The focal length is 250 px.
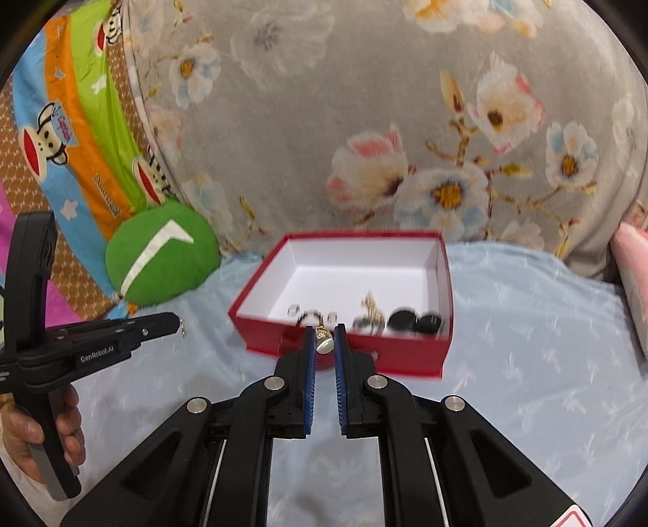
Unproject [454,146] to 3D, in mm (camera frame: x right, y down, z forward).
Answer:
(242, -237, 385)

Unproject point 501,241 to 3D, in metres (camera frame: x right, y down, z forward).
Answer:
(0.418, -0.075, 0.488)

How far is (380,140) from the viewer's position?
0.419 meters

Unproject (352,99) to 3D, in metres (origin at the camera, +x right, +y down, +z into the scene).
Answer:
(0.048, -0.311, 0.372)

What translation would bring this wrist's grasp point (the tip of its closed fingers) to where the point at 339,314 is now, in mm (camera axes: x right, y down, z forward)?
(24, 37, 315)

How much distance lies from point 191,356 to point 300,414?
1.448 ft

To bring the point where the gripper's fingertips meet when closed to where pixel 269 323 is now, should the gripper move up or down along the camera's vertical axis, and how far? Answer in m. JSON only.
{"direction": "down", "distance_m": 0.034}

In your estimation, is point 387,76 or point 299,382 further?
point 387,76

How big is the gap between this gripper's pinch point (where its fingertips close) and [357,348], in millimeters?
203

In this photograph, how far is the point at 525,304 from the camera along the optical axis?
0.364m

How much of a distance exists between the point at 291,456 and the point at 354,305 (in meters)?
0.284

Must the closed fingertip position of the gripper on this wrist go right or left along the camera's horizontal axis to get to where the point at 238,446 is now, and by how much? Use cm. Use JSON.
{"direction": "left", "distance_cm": 2.1}

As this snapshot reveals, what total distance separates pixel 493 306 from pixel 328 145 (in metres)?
0.441

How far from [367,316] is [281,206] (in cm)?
33.2

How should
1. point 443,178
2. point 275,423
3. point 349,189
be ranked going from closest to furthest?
1. point 275,423
2. point 443,178
3. point 349,189

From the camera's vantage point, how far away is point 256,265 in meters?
0.632

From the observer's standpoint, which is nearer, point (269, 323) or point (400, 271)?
point (269, 323)

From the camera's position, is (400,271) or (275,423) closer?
(275,423)

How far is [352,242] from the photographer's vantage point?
19.90 inches

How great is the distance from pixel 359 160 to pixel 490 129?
0.274 m

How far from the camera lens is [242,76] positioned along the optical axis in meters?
0.375

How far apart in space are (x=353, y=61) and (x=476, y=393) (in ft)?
1.826

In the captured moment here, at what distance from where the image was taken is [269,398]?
0.067m

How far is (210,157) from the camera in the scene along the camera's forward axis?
0.526 meters

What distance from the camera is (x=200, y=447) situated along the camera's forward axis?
45mm

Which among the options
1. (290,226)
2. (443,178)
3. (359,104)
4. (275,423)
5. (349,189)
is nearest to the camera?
(275,423)

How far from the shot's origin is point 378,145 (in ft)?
1.398
